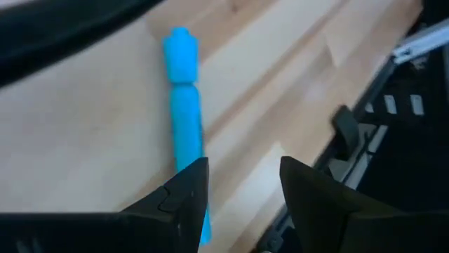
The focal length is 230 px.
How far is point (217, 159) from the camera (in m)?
0.156
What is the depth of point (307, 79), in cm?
20.1
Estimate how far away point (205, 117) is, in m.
0.147
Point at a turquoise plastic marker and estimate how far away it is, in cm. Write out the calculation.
Location: (181, 42)
Opposite edges: (171, 99), (199, 98)
Size in pixels = sqrt((199 - 171)^2 + (99 - 98)^2) = 28 px
Real size ≈ 1.6 cm
Depth = focal length * real size / size in pixels = 230 * 1.6 / 28 = 13.1 cm
